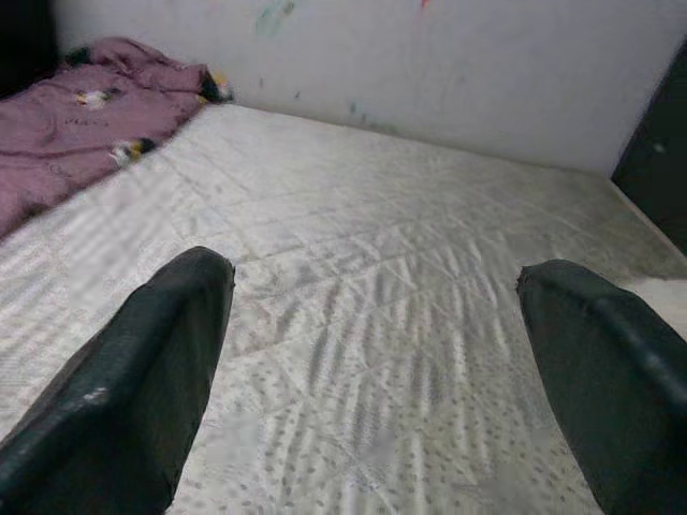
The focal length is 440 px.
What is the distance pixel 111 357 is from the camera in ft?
0.196

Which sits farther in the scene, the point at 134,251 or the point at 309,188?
the point at 309,188

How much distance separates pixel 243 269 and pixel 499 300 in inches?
17.92

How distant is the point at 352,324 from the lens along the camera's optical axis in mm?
671

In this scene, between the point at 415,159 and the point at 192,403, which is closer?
the point at 192,403

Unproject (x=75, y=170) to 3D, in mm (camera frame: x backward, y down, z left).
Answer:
(-890, -167, 547)

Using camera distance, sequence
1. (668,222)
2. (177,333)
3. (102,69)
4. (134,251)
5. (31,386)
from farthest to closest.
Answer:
(102,69)
(668,222)
(134,251)
(31,386)
(177,333)

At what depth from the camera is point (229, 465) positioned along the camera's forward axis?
18.25 inches

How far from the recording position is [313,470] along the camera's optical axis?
0.473m

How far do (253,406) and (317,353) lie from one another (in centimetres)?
11.8

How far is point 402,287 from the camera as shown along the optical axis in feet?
2.524

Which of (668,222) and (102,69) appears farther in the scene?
(102,69)

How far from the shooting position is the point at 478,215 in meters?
1.054

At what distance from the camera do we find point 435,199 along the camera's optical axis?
1090 mm

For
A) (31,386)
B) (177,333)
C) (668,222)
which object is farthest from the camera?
(668,222)

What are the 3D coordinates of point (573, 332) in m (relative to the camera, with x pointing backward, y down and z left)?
(-0.080, 0.015, -0.042)

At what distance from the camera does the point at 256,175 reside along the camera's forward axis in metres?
1.038

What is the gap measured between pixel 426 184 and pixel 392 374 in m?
0.675

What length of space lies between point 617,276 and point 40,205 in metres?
1.142

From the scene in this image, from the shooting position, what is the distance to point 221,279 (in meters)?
0.091

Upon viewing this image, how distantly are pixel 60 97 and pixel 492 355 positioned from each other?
4.031 ft

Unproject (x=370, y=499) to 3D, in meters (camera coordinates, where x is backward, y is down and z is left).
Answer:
(-0.456, 0.258, -0.028)

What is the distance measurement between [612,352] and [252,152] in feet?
3.774
